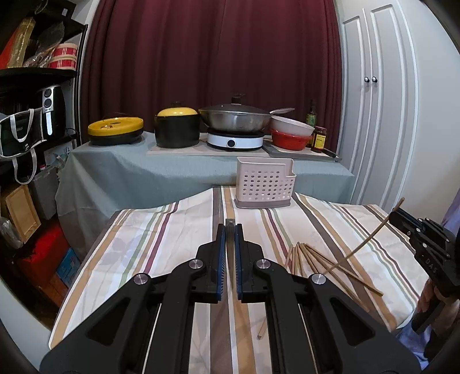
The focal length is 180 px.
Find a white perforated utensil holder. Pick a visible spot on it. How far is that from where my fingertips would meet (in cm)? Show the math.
Where the fingertips would meet: pixel (230, 232), depth: about 13.1 cm
White perforated utensil holder: pixel (264, 182), depth: about 51.6 cm
Forward = object depth - fingertip depth = 51.6 - 13.1 = 38.5 cm
Right of the fingertips: about 10.1 cm
Down from the fingertips: about -4.4 cm
Total distance = sqrt(forward^2 + right^2 + down^2) = sqrt(38.5^2 + 10.1^2 + (-4.4)^2) = 40.0 cm
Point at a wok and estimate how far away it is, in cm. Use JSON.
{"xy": [236, 118], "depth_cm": 62.3}
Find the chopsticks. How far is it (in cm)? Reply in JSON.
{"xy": [310, 259], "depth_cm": 34.7}
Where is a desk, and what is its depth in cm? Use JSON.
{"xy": [161, 244], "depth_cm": 37.1}
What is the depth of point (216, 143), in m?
0.705
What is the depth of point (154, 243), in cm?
37.3
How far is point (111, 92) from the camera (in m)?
0.850
